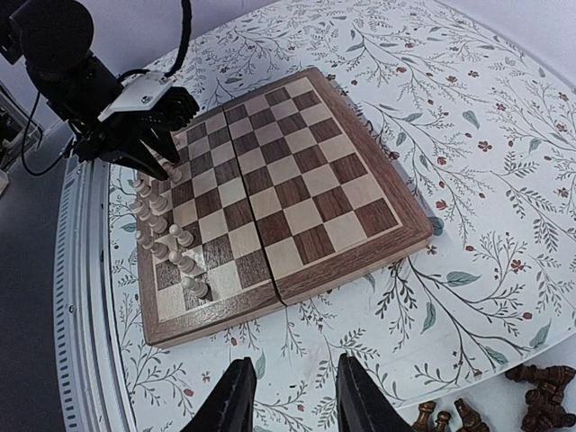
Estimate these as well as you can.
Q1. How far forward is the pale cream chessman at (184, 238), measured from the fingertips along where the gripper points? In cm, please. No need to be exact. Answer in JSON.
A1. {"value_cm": 19}

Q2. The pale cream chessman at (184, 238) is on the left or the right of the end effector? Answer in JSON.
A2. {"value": "left"}

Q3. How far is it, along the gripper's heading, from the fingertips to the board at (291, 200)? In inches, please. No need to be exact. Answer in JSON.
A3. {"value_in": 8}

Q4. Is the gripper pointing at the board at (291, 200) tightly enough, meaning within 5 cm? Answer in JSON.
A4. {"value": true}

